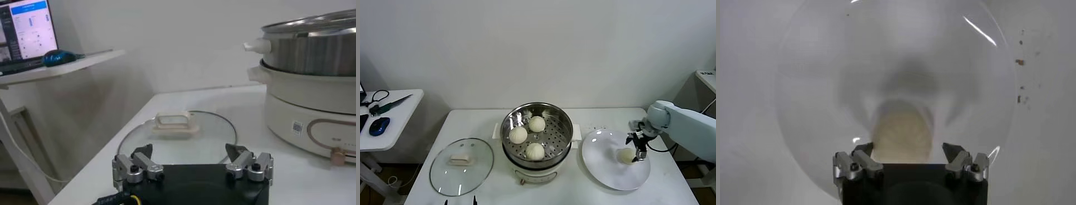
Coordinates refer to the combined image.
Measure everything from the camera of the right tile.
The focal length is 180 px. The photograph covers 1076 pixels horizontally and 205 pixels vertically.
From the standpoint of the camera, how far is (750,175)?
0.248 m

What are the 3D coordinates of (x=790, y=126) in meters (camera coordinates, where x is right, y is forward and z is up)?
(-0.145, 0.239, -0.031)

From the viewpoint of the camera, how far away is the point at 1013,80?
0.891ft

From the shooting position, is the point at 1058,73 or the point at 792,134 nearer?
the point at 792,134

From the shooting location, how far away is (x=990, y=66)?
26.5cm

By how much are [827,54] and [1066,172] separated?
15.92 inches

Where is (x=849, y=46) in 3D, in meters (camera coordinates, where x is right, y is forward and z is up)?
(-0.069, 0.246, 0.077)

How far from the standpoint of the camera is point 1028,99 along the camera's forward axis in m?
0.277

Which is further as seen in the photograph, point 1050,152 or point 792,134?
point 1050,152

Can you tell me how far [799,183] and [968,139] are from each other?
0.251 m

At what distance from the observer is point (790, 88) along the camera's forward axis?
23.6 cm

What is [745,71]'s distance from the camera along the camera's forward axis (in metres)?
0.242

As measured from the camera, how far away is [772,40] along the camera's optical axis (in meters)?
0.243

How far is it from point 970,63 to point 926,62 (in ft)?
0.212

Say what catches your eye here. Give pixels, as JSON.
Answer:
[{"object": "baozi", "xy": [903, 136]}]

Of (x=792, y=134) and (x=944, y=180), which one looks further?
(x=792, y=134)

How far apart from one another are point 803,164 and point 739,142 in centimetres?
9.0

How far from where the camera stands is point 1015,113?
0.276 meters
